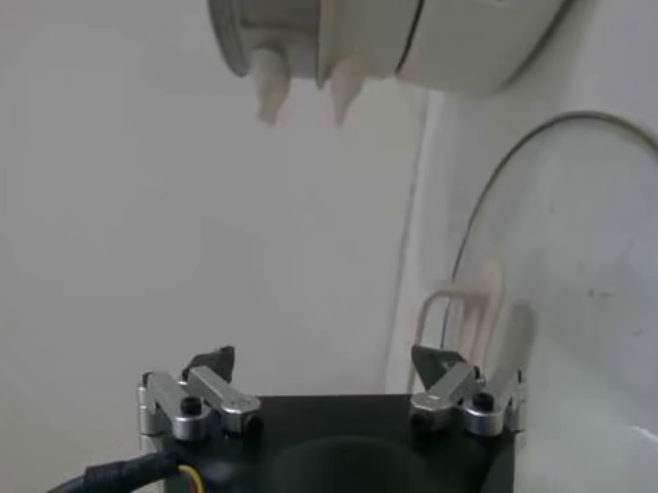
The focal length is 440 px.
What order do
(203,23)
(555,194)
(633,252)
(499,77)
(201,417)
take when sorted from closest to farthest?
(201,417) < (633,252) < (555,194) < (499,77) < (203,23)

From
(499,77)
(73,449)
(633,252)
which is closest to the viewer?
(633,252)

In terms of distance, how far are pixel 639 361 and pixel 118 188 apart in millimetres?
676

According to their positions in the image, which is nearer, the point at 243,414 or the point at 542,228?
the point at 243,414

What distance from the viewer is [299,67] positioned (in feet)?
1.093

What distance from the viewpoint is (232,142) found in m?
0.659

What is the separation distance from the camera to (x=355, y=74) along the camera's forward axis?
31.9 cm

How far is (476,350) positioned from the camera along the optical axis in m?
0.345

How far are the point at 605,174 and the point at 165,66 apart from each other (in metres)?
0.613

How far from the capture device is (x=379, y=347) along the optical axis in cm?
69.6

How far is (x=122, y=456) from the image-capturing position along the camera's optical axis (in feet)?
2.369

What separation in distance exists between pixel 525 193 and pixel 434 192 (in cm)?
24.3

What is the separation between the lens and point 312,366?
0.701 m

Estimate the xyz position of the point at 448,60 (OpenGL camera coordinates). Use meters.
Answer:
(0.081, 0.128, -0.309)

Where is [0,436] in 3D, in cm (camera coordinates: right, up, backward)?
(-56.8, -32.8, -71.4)

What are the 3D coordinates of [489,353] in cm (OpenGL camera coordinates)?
(11.4, -7.6, -32.1)

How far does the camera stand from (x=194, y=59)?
64.2 centimetres

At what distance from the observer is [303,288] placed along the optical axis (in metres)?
0.687

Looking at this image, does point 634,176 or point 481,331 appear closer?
point 634,176

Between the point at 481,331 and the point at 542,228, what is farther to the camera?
the point at 481,331

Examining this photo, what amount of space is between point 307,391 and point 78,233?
1.460 ft

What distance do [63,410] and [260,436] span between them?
2.421 feet

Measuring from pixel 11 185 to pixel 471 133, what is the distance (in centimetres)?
67.5
